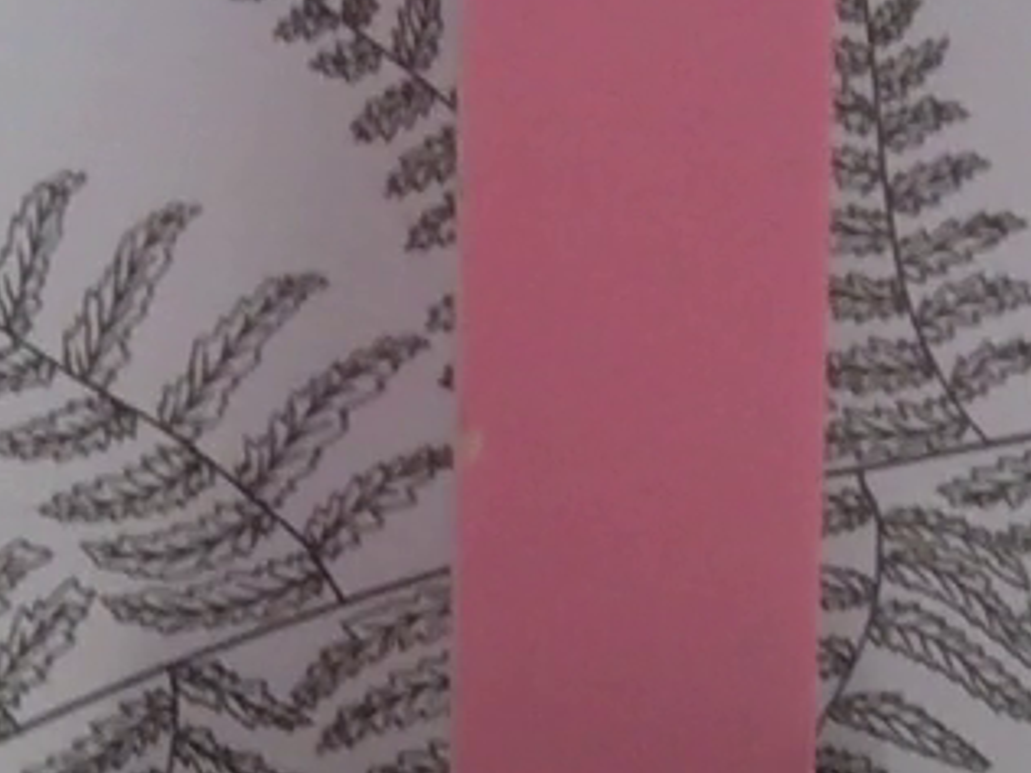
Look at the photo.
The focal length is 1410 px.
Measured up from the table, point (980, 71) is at 0 mm.
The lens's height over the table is 95 mm.
